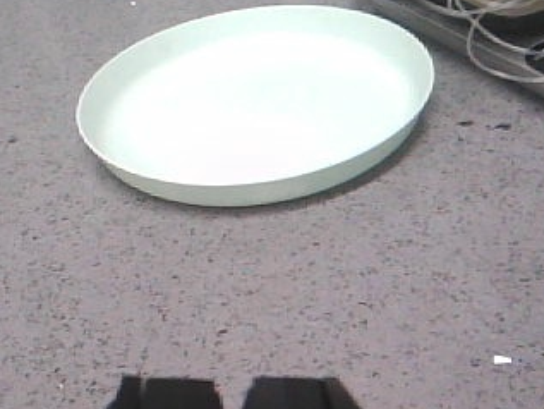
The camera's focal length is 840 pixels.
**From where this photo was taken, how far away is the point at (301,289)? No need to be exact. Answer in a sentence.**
From the lens, the point at (301,289) is about 34 centimeters away.

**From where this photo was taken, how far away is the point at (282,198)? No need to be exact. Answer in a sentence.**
From the lens, the point at (282,198) is about 38 centimeters away.

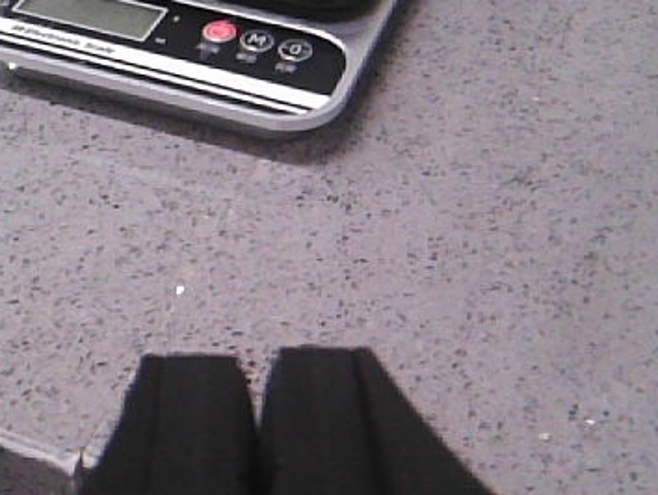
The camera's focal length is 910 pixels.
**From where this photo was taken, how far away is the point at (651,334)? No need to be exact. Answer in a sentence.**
From the lens, the point at (651,334) is about 28 centimeters away.

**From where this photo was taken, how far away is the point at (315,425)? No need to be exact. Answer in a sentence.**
From the lens, the point at (315,425) is about 10 centimeters away.

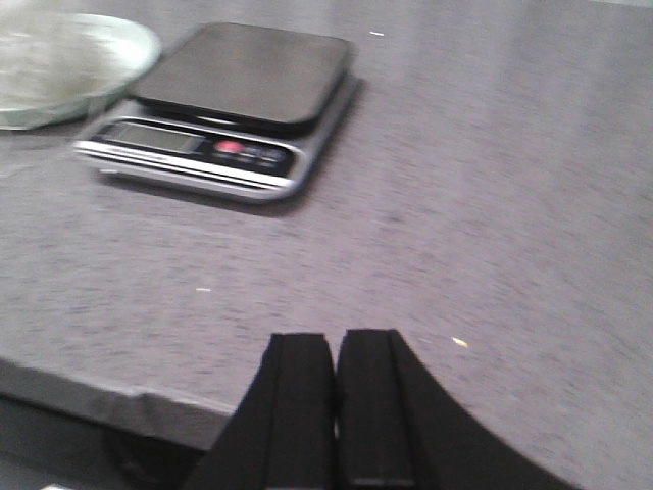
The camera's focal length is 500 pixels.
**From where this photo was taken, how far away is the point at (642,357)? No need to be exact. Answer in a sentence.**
From the lens, the point at (642,357) is about 24 centimeters away.

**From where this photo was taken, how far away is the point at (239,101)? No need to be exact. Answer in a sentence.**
From the lens, the point at (239,101) is about 34 centimeters away.

